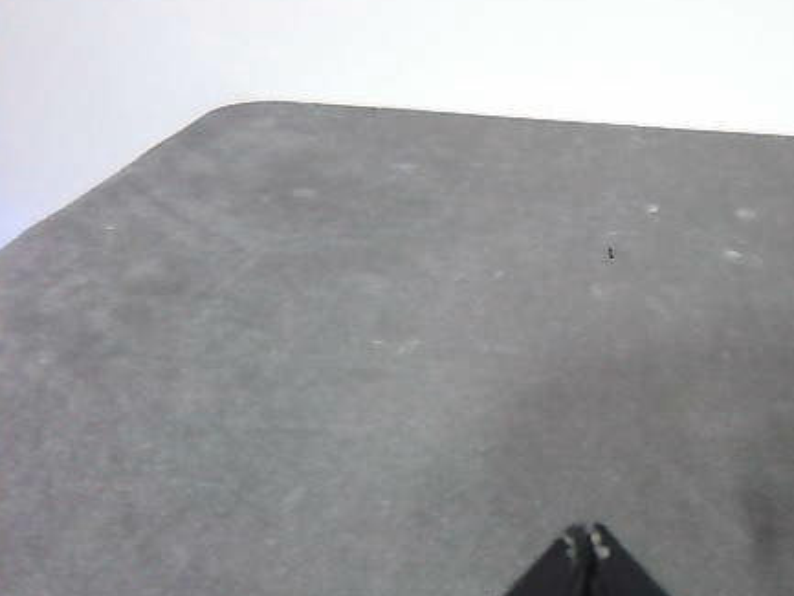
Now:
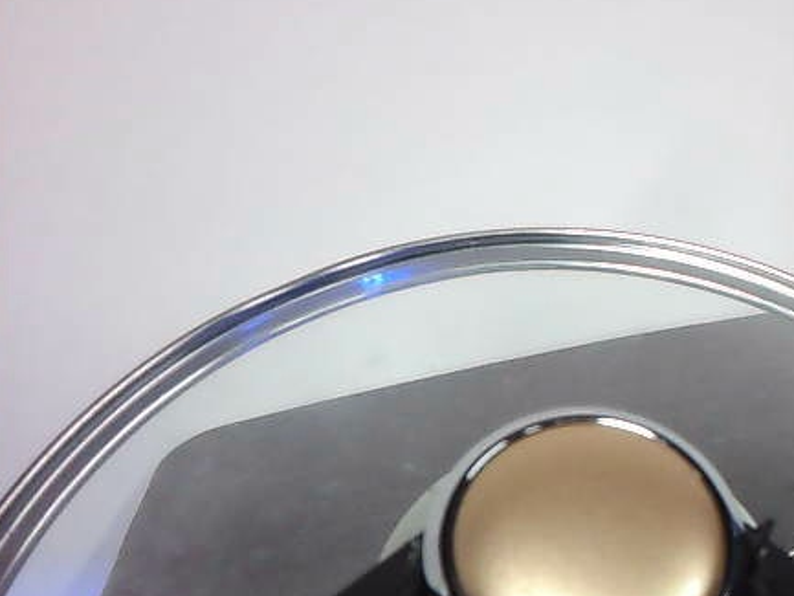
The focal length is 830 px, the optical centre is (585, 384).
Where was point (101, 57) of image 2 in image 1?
out of view
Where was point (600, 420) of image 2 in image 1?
moved
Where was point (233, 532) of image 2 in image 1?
[277, 171]
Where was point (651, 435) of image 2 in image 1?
moved
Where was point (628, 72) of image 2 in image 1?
out of view
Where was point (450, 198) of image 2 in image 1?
out of view
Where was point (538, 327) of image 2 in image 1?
[685, 86]
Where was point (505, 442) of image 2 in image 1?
moved
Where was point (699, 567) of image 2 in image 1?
moved
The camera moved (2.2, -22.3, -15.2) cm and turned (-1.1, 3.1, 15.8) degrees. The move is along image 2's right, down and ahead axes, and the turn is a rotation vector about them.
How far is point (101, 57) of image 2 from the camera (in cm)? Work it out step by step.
Match in image 1: out of view, so can't triangulate
Depth by eye: about 65.4 cm
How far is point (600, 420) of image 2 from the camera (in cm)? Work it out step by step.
Match in image 1: it moved, so can't triangulate
Depth by eye: about 11.8 cm
